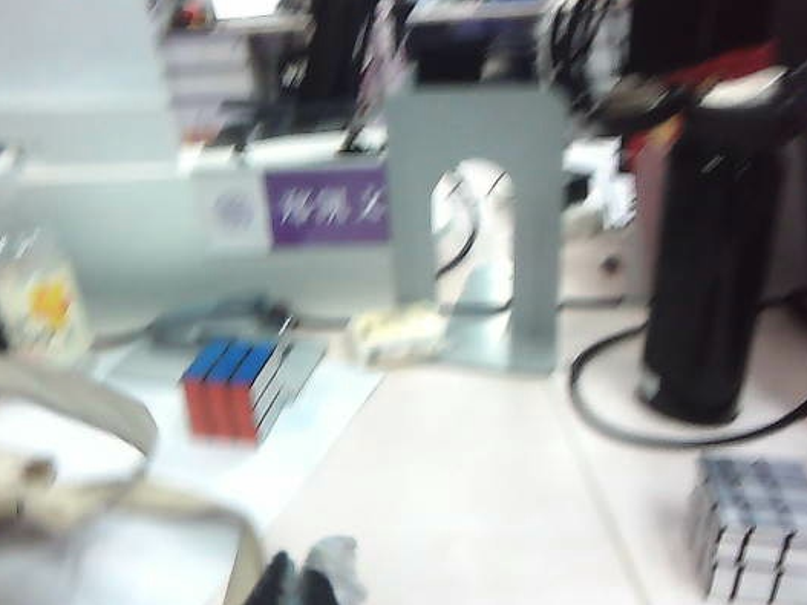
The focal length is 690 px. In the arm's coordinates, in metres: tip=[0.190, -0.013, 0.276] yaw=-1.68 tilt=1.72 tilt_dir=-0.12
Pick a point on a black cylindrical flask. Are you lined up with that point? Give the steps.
Black cylindrical flask: pixel (706, 261)
Where the gripper would land if lowered vertically: below the image
Gap right in the image: about 0.225 m
Gap up in the image: about 0.371 m
Image right, in the arm's axes = (cos(yaw), sin(yaw)) = (cos(-1.68), sin(-1.68)) = (-0.109, -0.994)
Image up, in the arm's axes = (-sin(yaw), cos(yaw)) = (0.994, -0.109)
Move = gap right * image right + gap up * image up = 0.225 * (-0.109, -0.994) + 0.371 * (0.994, -0.109) = (0.344, -0.264) m
Goal = tip + move = (0.190, -0.013) + (0.344, -0.264) = (0.534, -0.277) m
Distance to move = sqrt(0.344^2 + (-0.264)^2) = 0.434 m
Lined up (within 0.02 m)? 0.434 >= 0.02, so no
